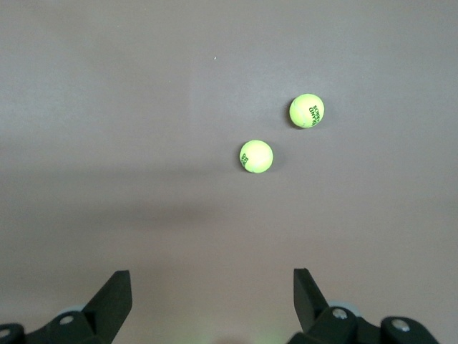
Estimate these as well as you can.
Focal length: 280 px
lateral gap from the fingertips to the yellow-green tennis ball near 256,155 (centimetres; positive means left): -6.6
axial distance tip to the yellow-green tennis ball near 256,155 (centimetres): 39.8
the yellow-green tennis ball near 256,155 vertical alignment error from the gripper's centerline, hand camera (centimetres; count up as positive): 4.8
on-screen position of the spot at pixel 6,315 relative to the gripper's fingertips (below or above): below
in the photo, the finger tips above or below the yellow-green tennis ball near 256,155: below
